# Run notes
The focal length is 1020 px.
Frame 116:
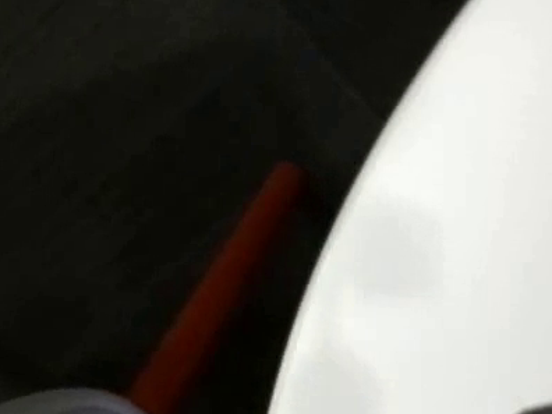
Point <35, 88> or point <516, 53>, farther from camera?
point <35, 88>
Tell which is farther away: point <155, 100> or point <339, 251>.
point <155, 100>
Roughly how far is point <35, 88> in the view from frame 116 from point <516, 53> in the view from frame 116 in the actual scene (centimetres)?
87.2
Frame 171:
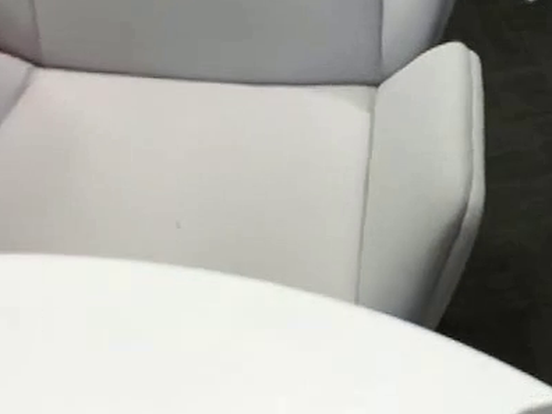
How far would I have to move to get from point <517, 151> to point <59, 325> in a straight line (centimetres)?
130.6
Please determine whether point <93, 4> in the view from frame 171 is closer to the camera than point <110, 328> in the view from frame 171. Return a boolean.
False
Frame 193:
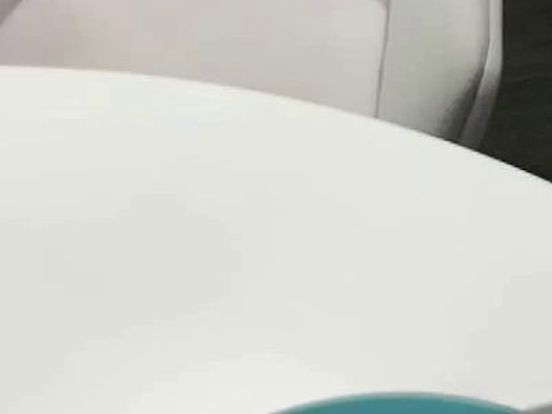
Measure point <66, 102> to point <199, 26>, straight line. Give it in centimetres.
59.1
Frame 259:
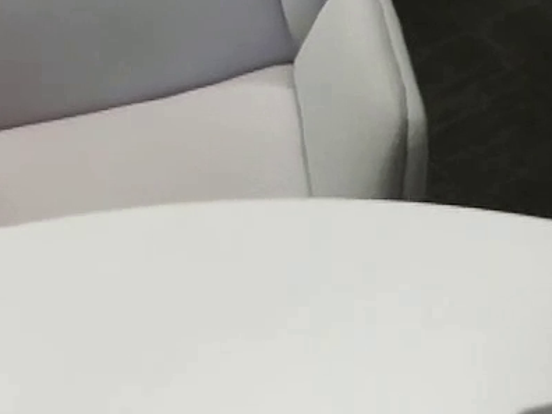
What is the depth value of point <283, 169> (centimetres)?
91.7
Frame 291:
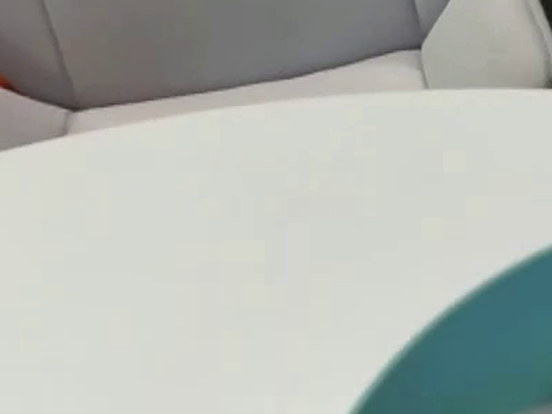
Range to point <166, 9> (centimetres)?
110.2
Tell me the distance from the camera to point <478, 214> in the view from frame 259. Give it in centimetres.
38.8
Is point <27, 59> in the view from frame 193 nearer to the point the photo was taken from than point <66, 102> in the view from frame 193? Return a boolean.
False
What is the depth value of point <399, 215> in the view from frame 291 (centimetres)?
37.1
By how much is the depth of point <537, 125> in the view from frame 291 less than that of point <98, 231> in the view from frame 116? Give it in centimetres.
77.4
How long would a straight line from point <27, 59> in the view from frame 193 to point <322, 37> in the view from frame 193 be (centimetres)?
27.9
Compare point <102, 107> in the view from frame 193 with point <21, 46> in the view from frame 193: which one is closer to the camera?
point <102, 107> in the view from frame 193
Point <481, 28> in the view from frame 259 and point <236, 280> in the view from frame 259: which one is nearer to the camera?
point <236, 280> in the view from frame 259
